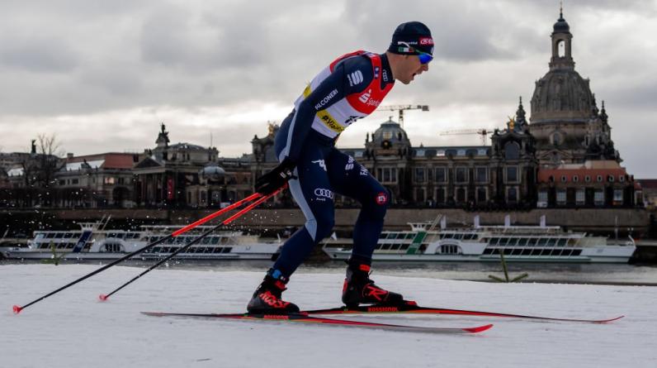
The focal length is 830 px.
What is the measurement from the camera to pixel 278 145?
19.1ft

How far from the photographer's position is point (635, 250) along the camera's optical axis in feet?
176

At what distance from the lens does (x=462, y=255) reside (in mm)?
48781

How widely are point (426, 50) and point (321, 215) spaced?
1417 mm

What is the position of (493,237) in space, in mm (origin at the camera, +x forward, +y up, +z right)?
(50188, -3246, 9963)

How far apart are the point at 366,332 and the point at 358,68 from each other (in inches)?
70.2

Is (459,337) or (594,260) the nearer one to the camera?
(459,337)

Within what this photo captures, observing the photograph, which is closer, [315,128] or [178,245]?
[315,128]

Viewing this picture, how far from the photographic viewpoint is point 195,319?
5285mm

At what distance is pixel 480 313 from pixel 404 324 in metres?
0.59

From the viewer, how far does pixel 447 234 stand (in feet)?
178

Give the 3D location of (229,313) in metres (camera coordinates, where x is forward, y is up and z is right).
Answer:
(5.59, -0.87, -0.66)

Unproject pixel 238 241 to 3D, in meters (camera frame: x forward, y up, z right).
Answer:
(50.78, -3.54, -5.53)

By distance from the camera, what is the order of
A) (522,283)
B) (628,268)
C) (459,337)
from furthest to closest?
(628,268)
(522,283)
(459,337)

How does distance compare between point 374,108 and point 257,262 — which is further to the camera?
point 257,262

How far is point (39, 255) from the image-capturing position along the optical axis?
49.1m

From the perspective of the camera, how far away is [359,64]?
5.59 m

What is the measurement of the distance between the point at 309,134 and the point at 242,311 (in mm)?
1345

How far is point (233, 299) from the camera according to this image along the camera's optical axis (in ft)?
21.4

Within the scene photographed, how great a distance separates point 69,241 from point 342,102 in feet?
149

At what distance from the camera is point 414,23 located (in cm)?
588

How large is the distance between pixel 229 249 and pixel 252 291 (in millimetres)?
43125

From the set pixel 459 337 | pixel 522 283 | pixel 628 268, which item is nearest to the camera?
pixel 459 337
